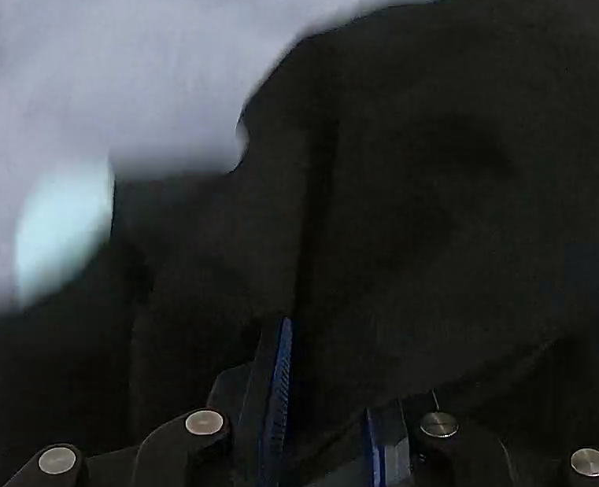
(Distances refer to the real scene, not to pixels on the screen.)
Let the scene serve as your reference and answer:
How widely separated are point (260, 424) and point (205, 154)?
0.810 feet

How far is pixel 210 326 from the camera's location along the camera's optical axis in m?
0.123

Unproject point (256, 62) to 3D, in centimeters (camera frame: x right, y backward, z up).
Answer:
(-3.6, -36.6, 14.3)

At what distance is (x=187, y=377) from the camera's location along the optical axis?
0.401ft

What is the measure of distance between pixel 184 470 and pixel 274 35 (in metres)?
0.386

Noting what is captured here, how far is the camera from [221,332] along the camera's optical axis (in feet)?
0.398

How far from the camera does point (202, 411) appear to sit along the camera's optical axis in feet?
0.268

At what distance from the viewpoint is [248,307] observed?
0.120 m

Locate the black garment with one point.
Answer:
(478,167)

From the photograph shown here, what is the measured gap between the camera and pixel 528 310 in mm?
93

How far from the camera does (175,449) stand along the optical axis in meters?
0.072

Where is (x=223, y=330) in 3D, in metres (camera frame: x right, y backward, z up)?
(-0.019, -0.121, -0.022)

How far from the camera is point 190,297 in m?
0.130
